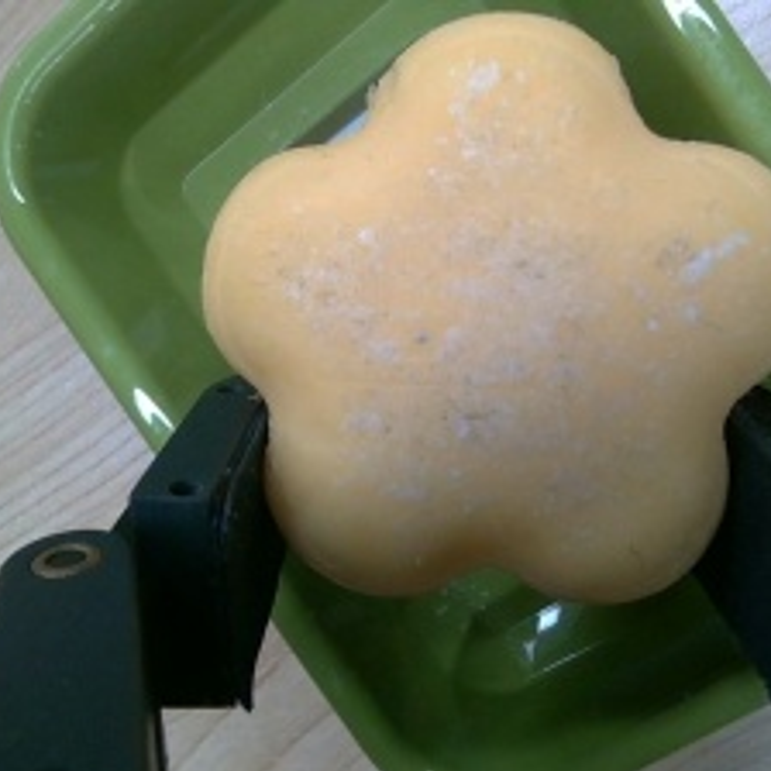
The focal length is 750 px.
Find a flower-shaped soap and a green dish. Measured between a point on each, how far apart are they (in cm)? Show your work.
Flower-shaped soap: at (511, 277), depth ≈ 7.1 cm
Green dish: at (511, 696), depth ≈ 12.8 cm
Difference in the image plane ≈ 6.2 cm
Depth difference = 12.8 − 7.1 = 5.7 cm
Straight-line distance = √(difference in the image plane² + depth difference²) = √(6.2² + 5.7²) = 8.4 cm
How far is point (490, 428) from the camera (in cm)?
7.4
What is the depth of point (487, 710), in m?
0.124
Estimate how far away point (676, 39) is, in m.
0.085
